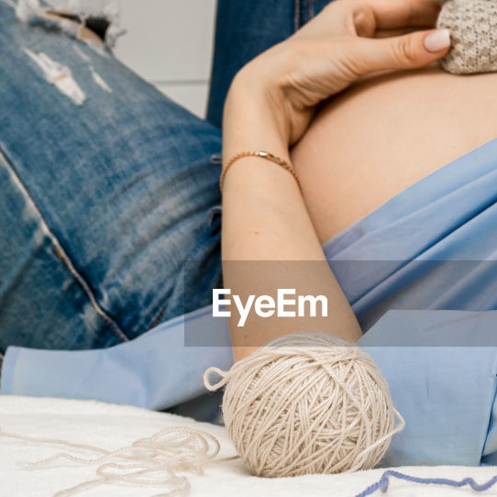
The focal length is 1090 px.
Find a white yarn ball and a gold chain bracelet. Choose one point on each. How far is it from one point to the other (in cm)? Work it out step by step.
White yarn ball: at (306, 408), depth ≈ 52.8 cm
Gold chain bracelet: at (268, 159), depth ≈ 76.0 cm
Difference across the image ≈ 15.6 cm
Depth difference = 76.0 - 52.8 = 23.2 cm
Straight-line distance = √(difference across the image² + depth difference²) = √(15.6² + 23.2²) = 28.0 cm
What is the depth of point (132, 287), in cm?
76.2
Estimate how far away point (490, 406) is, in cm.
56.7
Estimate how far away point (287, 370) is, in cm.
53.7
